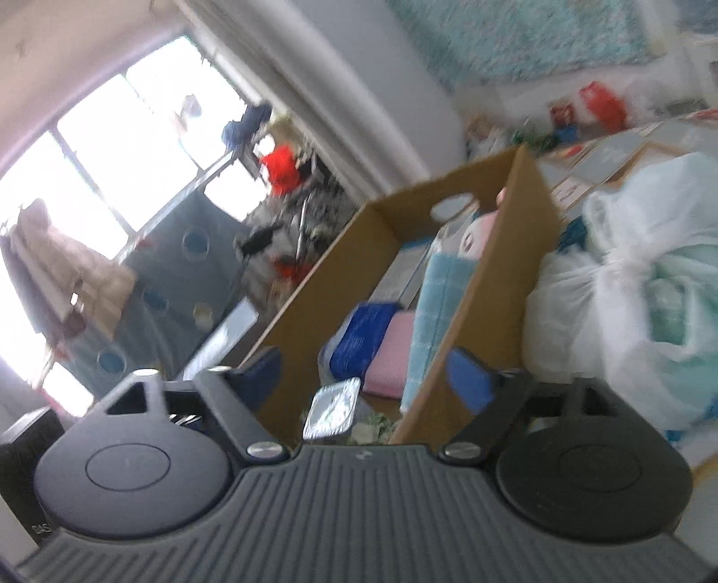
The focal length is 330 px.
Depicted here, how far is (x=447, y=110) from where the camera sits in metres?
1.784

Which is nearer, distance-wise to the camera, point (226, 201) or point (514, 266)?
point (514, 266)

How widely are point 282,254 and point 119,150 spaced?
5.477ft

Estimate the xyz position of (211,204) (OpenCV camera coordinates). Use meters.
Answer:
(-1.288, -0.618, 2.532)

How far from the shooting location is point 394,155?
1752 millimetres

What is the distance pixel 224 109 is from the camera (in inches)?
97.53

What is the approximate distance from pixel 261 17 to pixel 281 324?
1898 millimetres

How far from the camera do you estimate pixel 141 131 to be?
209.7 centimetres

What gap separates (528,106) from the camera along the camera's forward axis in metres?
1.547

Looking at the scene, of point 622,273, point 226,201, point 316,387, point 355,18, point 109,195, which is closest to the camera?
point 622,273

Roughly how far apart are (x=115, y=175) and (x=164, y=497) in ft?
9.527

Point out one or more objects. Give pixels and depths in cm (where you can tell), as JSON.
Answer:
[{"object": "rolled teal towel", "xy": [442, 292], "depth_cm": 27.9}, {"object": "green-and-white cloth", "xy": [373, 426]}, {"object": "silver packet", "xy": [332, 413], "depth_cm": 30.6}, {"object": "open cardboard box", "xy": [494, 251], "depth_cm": 22.7}]

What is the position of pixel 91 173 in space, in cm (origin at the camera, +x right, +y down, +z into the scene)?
(-216.8, -83.4, 187.6)

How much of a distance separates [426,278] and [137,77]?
314.6cm

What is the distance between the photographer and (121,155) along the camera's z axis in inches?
79.54

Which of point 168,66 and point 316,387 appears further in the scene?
point 168,66

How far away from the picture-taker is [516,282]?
0.236m

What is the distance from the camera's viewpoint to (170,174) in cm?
229.3
